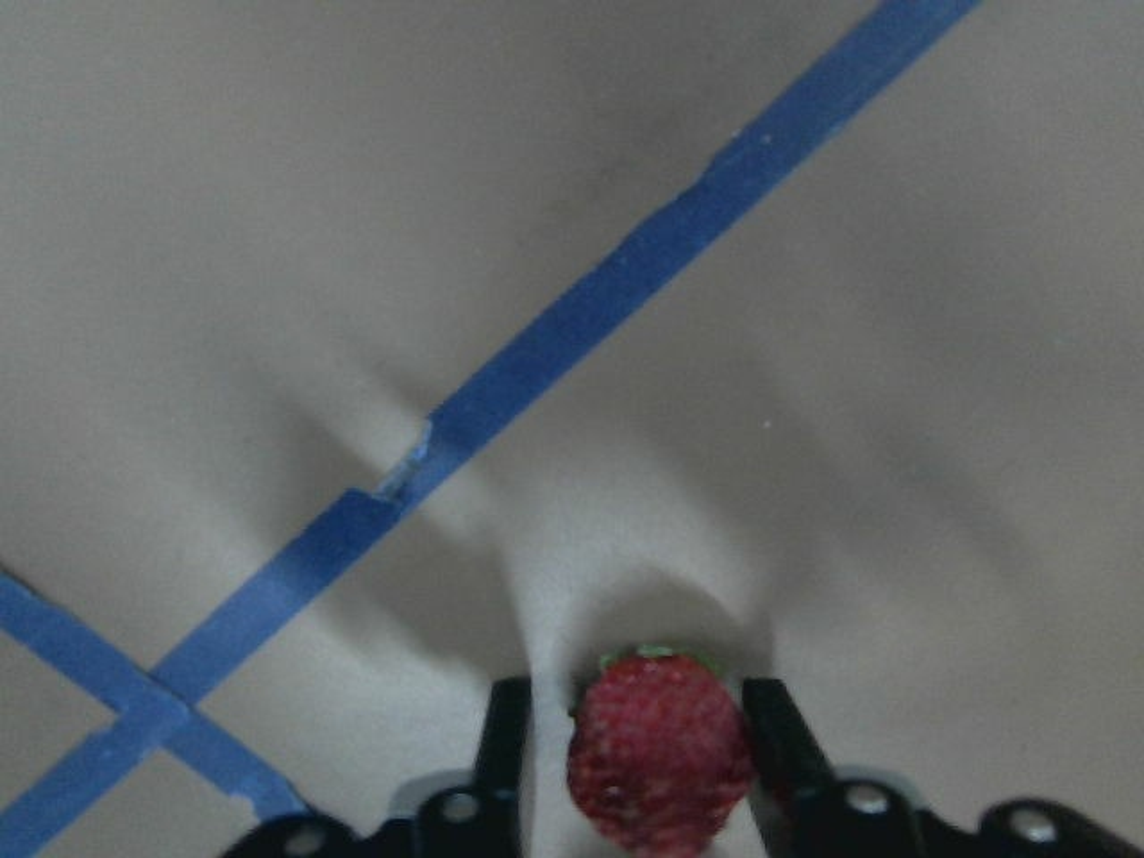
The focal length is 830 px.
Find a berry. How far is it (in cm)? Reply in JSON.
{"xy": [662, 769], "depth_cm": 13.5}
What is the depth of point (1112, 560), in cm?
15.4
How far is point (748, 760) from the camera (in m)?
0.140
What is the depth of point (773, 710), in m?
0.142
